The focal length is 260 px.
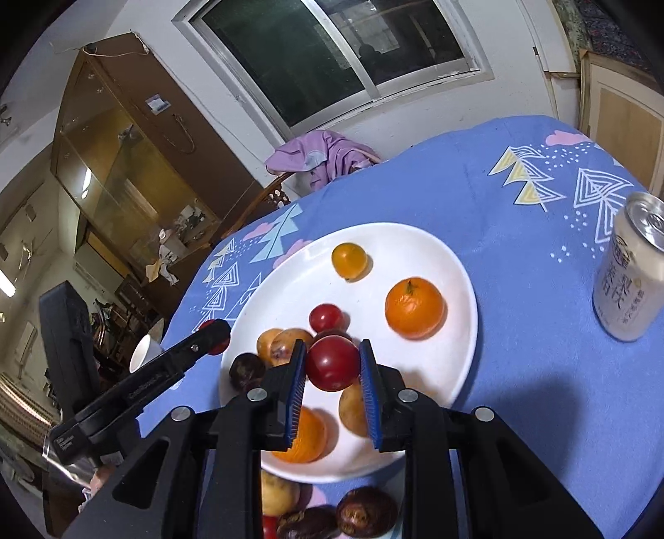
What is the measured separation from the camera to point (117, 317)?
9.127 feet

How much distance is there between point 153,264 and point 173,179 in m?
0.804

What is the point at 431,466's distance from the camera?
4.5cm

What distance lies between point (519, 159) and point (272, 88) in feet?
4.480

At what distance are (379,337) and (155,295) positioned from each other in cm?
182.2

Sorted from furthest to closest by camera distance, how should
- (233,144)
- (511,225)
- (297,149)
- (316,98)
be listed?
(233,144)
(316,98)
(297,149)
(511,225)

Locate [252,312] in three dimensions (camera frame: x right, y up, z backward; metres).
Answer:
(-0.100, -0.036, -0.301)

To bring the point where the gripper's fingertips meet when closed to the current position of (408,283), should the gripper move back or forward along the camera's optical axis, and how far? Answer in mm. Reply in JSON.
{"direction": "forward", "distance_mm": 53}

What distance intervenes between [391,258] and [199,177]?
1152 mm

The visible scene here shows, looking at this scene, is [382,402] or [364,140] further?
[364,140]

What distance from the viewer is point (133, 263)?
1.607m

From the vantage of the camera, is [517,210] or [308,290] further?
[308,290]

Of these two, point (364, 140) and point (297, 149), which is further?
point (364, 140)

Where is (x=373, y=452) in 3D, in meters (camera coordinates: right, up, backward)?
(0.026, -0.111, -0.138)

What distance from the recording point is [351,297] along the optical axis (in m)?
0.263

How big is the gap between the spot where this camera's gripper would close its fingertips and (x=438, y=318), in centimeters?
8.9

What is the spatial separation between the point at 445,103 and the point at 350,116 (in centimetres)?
47.4

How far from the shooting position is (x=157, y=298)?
4.944 ft

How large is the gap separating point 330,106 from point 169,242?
3.694 feet

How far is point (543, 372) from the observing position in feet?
0.412

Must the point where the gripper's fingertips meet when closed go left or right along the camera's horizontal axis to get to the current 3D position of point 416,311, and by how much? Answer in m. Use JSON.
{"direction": "right", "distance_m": 0.057}

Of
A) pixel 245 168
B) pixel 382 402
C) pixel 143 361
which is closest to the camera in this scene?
pixel 382 402

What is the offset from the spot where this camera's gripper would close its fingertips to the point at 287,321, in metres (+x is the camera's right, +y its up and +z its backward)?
(-0.054, -0.008, -0.160)

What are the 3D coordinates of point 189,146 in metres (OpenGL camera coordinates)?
(-0.708, 0.669, -0.972)

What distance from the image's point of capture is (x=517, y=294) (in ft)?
0.562

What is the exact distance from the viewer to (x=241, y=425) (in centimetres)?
5.9

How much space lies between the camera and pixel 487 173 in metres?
0.270
